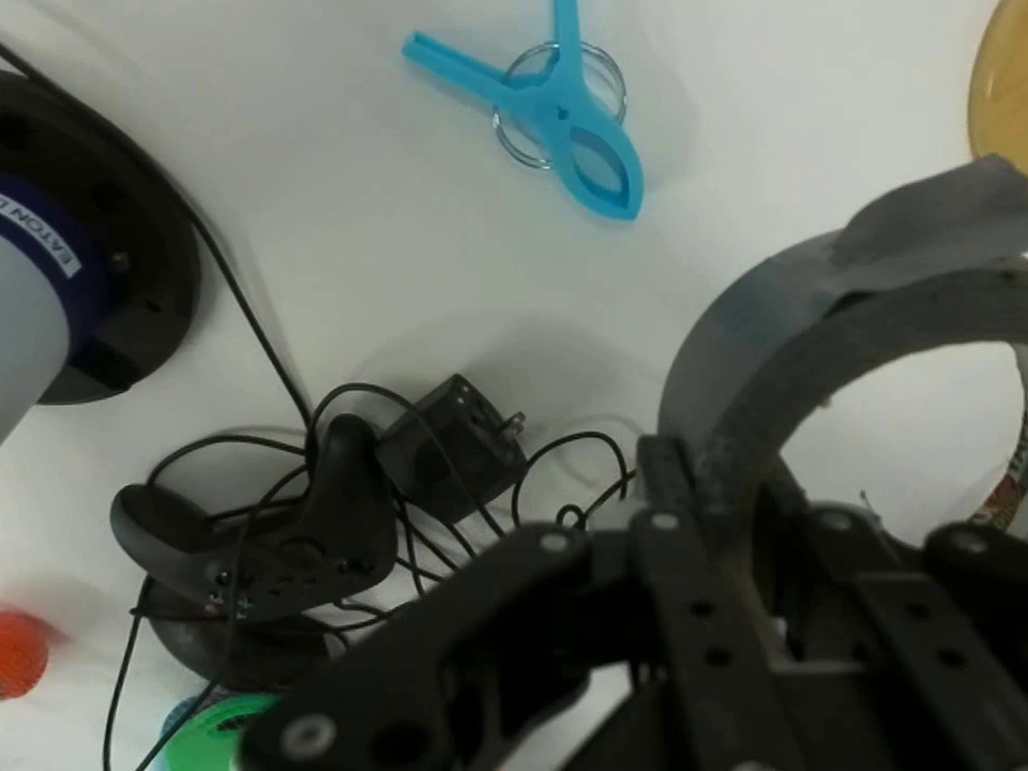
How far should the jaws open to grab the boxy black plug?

Around 6.7 cm

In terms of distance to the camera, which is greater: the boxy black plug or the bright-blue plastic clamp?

The boxy black plug

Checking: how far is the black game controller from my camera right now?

Around 42.3 cm

